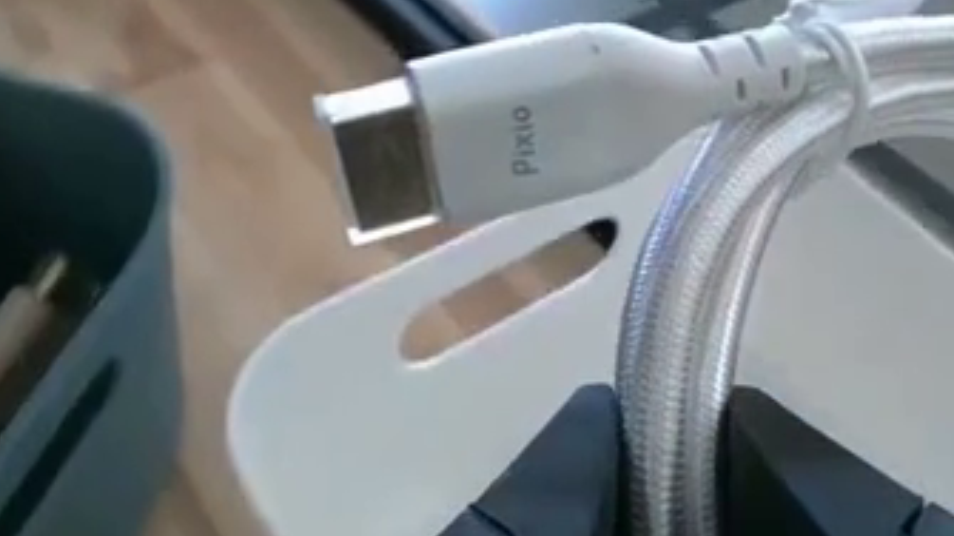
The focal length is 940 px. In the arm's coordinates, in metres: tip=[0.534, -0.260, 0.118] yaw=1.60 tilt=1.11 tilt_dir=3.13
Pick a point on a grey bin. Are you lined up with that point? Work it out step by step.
Grey bin: at (64, 158)
Going straight down, the gripper lands at: (689, 442)
Error right in the picture ≈ -0.122 m
Error up in the picture ≈ 0.094 m
Picture right, in the arm's axes = (cos(yaw), sin(yaw)) = (cos(1.60), sin(1.60)) = (-0.029, 1.000)
Picture up, in the arm's axes = (-sin(yaw), cos(yaw)) = (-1.000, -0.029)
Move = error right * picture right + error up * picture up = -0.122 * (-0.029, 1.000) + 0.094 * (-1.000, -0.029) = (-0.090, -0.125) m
New position = tip + move = (0.534, -0.260) + (-0.090, -0.125) = (0.444, -0.385) m
Length of the move = sqrt((-0.090)^2 + (-0.125)^2) = 0.154 m
Lined up (within 0.02 m)? 0.154 >= 0.02, so no
